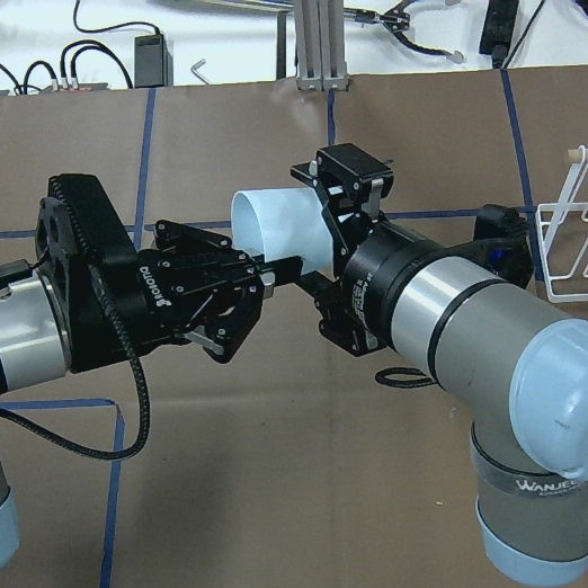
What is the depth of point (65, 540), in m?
0.834
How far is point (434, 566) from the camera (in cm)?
79.8
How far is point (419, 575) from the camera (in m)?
0.797
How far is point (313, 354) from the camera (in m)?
0.908
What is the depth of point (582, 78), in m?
1.052
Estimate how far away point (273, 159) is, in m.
1.032
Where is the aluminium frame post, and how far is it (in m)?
(321, 68), 1.037 m
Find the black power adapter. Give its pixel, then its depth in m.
(153, 70), 1.189 m
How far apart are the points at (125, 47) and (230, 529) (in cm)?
82.6
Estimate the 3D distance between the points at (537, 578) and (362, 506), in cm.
33.4
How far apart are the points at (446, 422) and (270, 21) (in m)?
0.756
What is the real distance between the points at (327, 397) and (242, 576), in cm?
21.9
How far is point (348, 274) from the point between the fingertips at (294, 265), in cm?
8.7
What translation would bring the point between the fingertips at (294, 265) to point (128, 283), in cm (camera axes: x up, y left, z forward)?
-2.7, 10.6, -8.7
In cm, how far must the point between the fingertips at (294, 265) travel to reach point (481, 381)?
22.2
